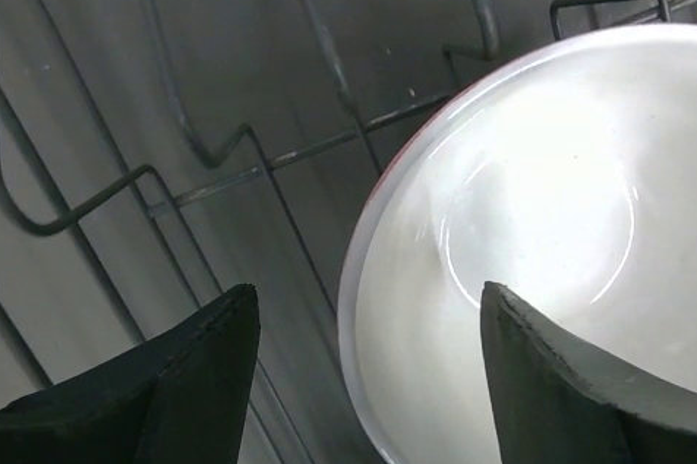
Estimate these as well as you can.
How much more must the gripper move forward for its fingers to be level with the top cream bowl seen at x=627, y=176? -> 3.3 cm
Do we move right or left to line up with the top cream bowl seen at x=627, y=176? -> right
